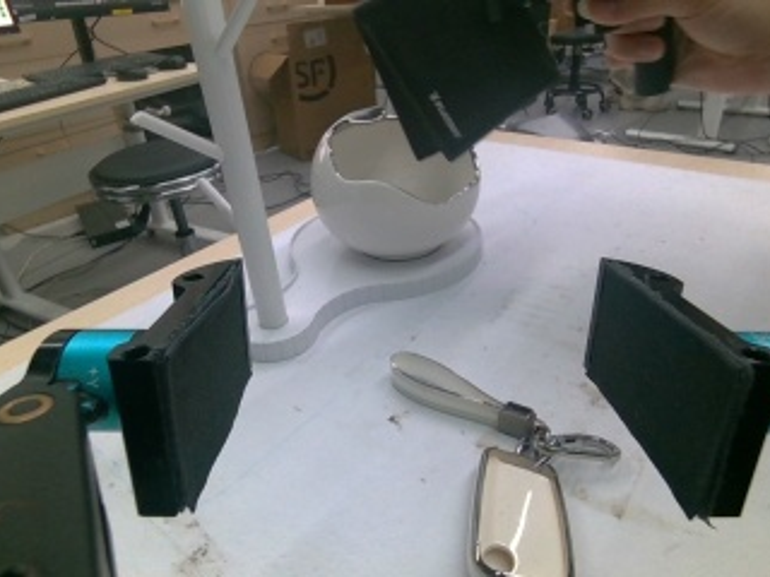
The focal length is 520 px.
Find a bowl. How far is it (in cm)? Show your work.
Position in the image: (393, 200)
Endpoints: (314, 159), (468, 221)
Size in the image = √((468 - 314)² + (221 - 159)²) = 166 px
Actual size ≈ 12.5 cm
Distance = focal length × actual size / size in the image = 520 × 12.5 / 166 = 39.2 cm
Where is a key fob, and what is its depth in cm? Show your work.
Position in the image: (518, 506)
Endpoints: (475, 512), (564, 512)
Size in the image = 564 - 475 = 89 px
Actual size ≈ 3.8 cm
Distance = focal length × actual size / size in the image = 520 × 3.8 / 89 = 22.2 cm
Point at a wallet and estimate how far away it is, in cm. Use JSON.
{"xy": [458, 66], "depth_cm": 29.7}
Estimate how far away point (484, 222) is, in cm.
50.1
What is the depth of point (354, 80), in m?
2.689
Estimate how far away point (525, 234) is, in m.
0.472
